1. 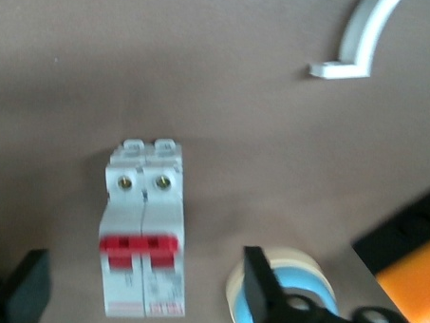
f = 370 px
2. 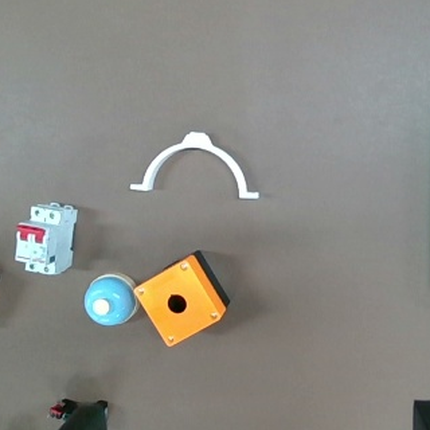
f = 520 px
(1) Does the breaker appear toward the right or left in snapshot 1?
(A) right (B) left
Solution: (B)
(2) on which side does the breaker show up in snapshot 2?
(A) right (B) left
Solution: (B)
